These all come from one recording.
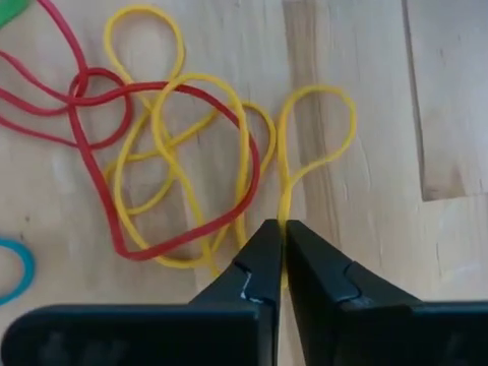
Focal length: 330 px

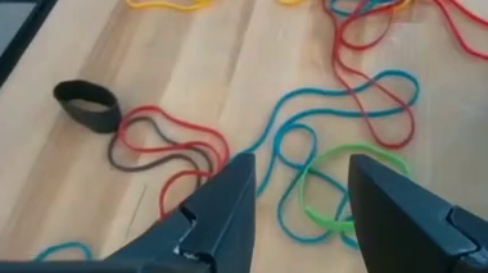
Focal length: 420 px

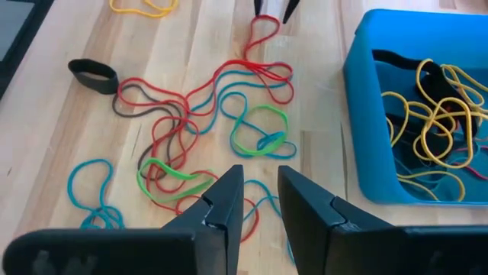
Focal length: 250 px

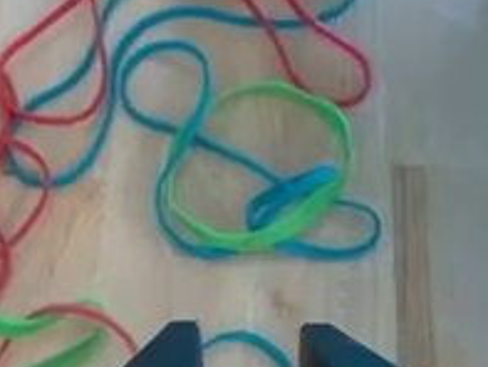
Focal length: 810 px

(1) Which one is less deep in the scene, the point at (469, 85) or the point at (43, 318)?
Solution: The point at (43, 318).
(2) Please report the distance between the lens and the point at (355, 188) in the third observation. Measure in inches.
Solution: Approximately 9.5 inches.
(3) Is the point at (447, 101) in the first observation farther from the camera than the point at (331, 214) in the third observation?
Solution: Yes.
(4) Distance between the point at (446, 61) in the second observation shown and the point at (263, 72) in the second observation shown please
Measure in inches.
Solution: Approximately 4.7 inches.
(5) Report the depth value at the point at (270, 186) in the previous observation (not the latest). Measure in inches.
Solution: Approximately 9.3 inches.
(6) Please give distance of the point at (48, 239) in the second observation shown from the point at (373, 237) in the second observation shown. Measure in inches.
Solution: Approximately 8.8 inches.
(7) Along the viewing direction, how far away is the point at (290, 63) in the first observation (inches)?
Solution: Approximately 4.6 inches.
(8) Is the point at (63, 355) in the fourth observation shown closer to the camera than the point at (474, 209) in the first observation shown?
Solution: No.
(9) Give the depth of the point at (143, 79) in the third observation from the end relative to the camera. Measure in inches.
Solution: Approximately 12.1 inches.
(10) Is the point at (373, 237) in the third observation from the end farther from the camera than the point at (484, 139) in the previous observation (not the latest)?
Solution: No.
